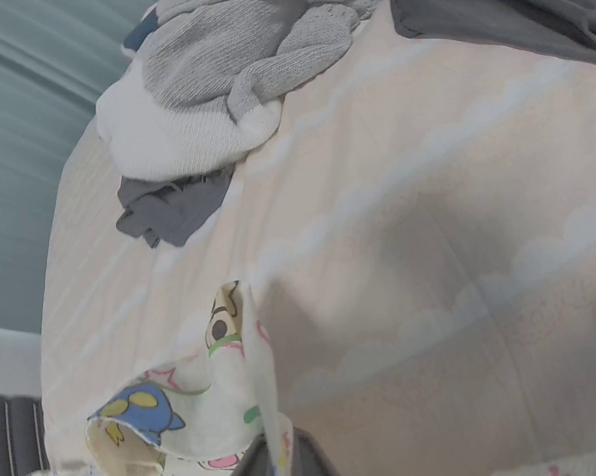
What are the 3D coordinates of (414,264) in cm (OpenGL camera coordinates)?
(5.4, -1.1, -12.3)

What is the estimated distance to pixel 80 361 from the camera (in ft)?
0.94

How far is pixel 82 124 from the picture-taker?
0.95 metres

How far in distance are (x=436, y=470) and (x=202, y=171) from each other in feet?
0.76

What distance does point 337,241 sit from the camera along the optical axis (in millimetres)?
148

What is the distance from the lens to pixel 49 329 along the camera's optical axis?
0.43 metres

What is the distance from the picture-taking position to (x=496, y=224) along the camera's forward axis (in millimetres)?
111

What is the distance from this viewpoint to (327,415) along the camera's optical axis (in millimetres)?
115

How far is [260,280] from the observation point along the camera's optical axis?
16.3 centimetres

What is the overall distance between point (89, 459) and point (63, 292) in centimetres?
32.5

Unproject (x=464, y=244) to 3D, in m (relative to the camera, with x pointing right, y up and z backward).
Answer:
(0.074, -0.001, -0.115)

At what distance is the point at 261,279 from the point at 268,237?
2.6 centimetres

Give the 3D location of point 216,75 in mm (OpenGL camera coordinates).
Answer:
(-58, 124, -192)

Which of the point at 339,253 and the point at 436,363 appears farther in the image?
the point at 339,253

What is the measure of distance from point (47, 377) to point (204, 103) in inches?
23.41

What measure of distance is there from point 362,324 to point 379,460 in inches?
2.49

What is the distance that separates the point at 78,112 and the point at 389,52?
1.26 metres

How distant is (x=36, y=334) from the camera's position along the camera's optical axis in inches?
56.36

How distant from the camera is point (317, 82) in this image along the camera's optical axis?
20.4 centimetres

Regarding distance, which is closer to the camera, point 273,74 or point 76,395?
point 273,74

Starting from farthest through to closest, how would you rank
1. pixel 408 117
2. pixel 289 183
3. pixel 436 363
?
1. pixel 289 183
2. pixel 408 117
3. pixel 436 363

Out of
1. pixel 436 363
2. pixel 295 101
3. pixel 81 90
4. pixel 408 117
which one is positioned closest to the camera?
pixel 436 363
